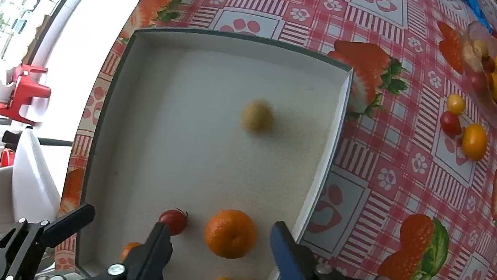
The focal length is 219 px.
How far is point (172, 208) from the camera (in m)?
0.21
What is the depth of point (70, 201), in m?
0.24
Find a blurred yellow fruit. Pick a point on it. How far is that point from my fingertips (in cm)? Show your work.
Where the fingertips would meet: pixel (221, 231), depth ≈ 12.9 cm
Blurred yellow fruit: pixel (257, 116), depth ≈ 17.3 cm
Ahead = object depth - fingertip depth = 17.3 - 12.9 = 4.4 cm
Right of the fingertips ≈ 2.9 cm
Down from the fingertips ≈ -8.2 cm
Total distance = √(ahead² + right² + down²) = √(4.4² + 2.9² + (-8.2)²) = 9.7 cm
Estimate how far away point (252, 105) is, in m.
0.18
